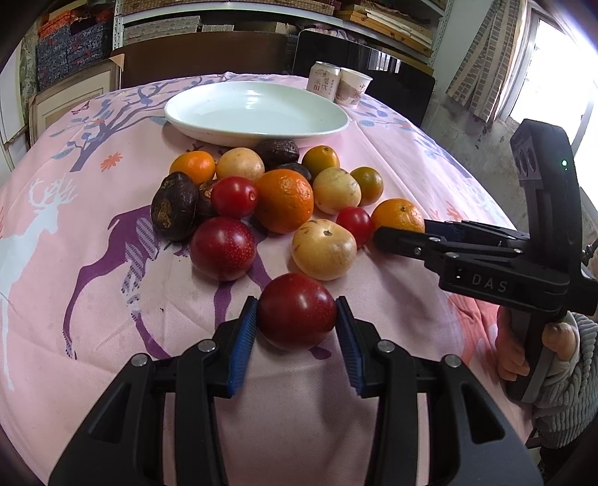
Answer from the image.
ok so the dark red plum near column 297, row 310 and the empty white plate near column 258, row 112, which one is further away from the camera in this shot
the empty white plate

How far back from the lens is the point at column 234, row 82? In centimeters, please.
33.2 cm

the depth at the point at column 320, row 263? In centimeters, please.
13.6 cm

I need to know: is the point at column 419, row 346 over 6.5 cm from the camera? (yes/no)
yes

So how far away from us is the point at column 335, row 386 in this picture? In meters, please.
0.111 m

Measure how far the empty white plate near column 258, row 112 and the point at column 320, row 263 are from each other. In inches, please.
11.3 in

